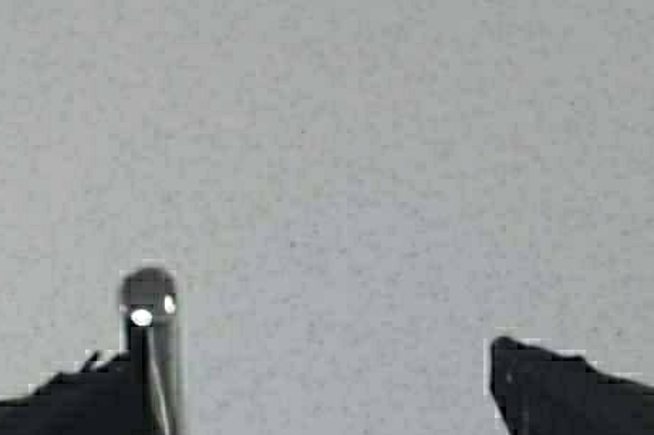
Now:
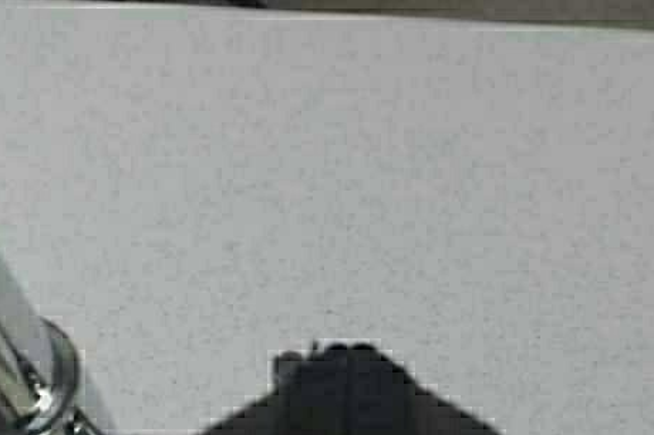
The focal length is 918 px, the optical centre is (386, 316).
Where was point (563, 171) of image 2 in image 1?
[454, 39]
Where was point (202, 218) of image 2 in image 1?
[53, 201]
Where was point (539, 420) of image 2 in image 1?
[477, 327]
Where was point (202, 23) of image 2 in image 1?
out of view
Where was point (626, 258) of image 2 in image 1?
[546, 115]
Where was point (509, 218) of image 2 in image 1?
[401, 107]
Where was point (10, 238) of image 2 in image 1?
out of view
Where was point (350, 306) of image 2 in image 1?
[234, 254]
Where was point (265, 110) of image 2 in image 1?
[106, 65]
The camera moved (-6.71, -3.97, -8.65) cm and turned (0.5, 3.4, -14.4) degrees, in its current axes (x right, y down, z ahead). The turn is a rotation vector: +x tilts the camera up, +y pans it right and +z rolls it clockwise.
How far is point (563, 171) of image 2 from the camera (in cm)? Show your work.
In image 1: (454, 39)
Lens distortion: small
Without the rotation = (454, 39) rotated by (-0.5, -3.4, 14.4) degrees = (465, 68)
Shift in y = 68 - 171 = -103 px
Pixels from centre = 68 - 316 = -248 px
Depth = (focal length * move down - pixels from centre * move ahead) / shift = (918 * (-3.97) - (-248) * (-8.65)) / (-103) = (-3644.46 - 2145.2) / (-103) = -5789.66 / (-103) = 56.2 cm
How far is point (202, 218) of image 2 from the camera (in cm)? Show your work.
In image 1: (53, 201)
Lens distortion: small
Without the rotation = (53, 201) rotated by (-0.5, -3.4, 14.4) degrees = (30, 119)
Shift in x = 30 - 202 = -172 px
Pixels from centre = 30 - 386 = -356 px
Depth = (focal length * move right - pixels from centre * move ahead) / shift = (918 * (-6.71) - (-356) * (-8.65)) / (-172) = (-6159.78 - 3079.4) / (-172) = -9239.18 / (-172) = 53.7 cm
